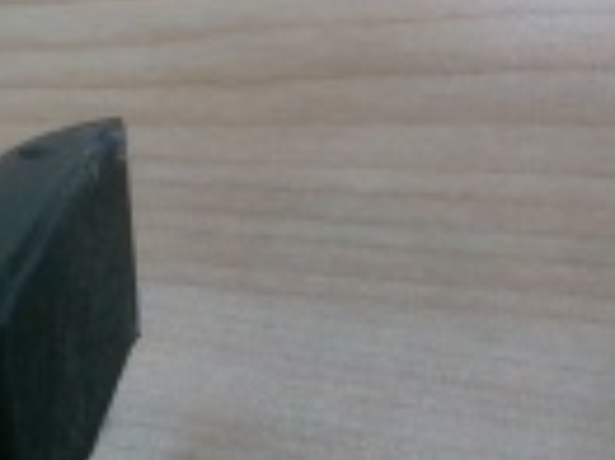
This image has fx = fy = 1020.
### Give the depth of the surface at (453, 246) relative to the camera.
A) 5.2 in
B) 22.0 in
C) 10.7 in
A

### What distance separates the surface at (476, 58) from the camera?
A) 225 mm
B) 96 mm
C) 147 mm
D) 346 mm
C

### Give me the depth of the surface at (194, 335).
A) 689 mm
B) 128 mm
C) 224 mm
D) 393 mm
B

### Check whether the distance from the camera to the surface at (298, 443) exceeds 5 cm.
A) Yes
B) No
A

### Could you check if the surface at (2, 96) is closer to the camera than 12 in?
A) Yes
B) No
A

